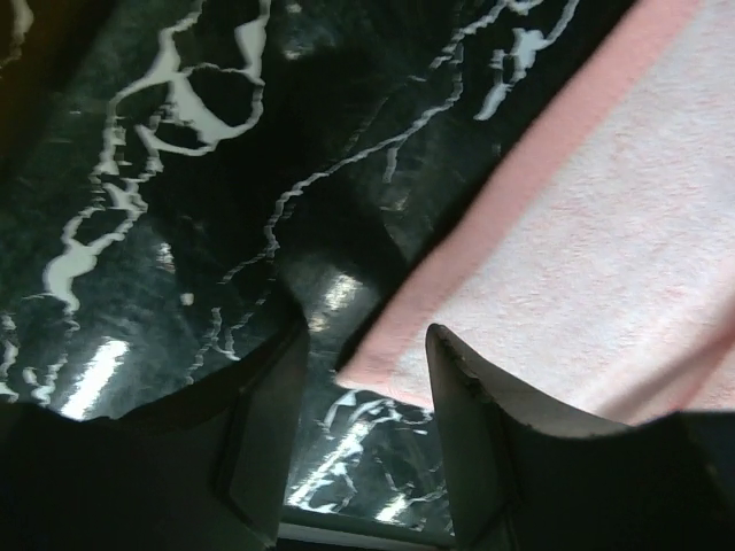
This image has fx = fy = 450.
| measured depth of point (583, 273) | 0.177 metres |
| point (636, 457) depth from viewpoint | 0.039 metres |
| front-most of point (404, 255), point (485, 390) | point (485, 390) |
